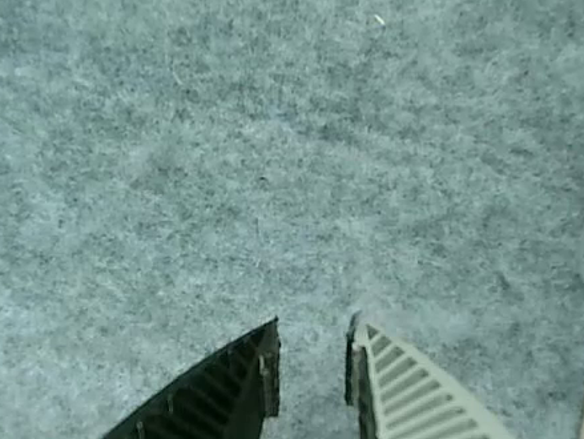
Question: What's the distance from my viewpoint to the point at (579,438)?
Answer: About 5.5 inches from the camera.

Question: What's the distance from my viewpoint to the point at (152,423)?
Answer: About 3.7 inches from the camera.

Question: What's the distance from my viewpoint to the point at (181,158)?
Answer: About 5.4 inches from the camera.

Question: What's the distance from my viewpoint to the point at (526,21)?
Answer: About 5.2 inches from the camera.

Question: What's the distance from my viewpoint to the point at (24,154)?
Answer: About 5.5 inches from the camera.

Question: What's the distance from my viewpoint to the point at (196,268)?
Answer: About 5.5 inches from the camera.

